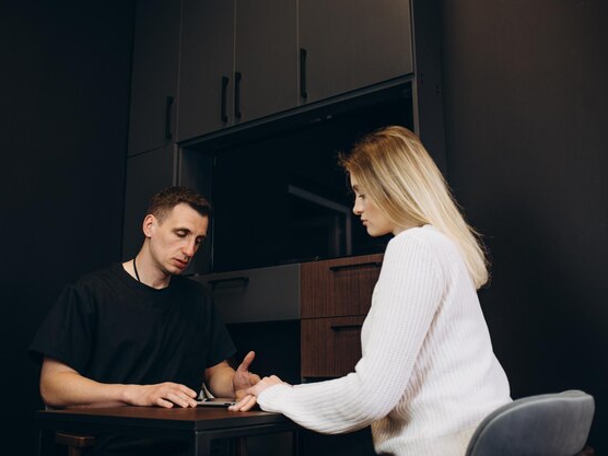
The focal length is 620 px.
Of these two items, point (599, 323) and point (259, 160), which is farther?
point (259, 160)

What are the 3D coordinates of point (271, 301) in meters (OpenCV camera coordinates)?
(-0.12, 0.28, 2.36)

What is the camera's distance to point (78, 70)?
9.46ft

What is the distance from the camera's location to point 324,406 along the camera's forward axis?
3.66 ft

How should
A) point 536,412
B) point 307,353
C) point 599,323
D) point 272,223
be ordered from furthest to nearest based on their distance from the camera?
point 272,223 → point 307,353 → point 599,323 → point 536,412

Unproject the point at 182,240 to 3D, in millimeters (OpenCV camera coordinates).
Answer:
(-414, 41, 2115)

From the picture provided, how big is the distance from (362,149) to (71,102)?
6.17 ft

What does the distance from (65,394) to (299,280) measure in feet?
3.01

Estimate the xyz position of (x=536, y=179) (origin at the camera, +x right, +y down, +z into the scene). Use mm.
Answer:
(772, -160, 2053)

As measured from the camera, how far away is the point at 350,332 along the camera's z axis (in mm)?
2123

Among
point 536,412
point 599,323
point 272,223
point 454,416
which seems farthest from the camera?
point 272,223

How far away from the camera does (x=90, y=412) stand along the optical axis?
122 cm

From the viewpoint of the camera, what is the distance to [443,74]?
2.33m

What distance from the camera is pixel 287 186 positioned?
8.53 feet

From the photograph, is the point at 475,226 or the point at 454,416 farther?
the point at 475,226

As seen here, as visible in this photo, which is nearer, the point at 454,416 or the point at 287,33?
the point at 454,416

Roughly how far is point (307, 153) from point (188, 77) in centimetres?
73

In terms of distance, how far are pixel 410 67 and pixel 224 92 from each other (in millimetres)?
910

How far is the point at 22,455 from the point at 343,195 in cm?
162

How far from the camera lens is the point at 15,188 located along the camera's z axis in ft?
8.48

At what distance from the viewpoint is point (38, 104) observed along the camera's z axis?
2.71 metres

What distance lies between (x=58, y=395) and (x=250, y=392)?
26.9 inches

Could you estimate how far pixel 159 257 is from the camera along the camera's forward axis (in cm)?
206
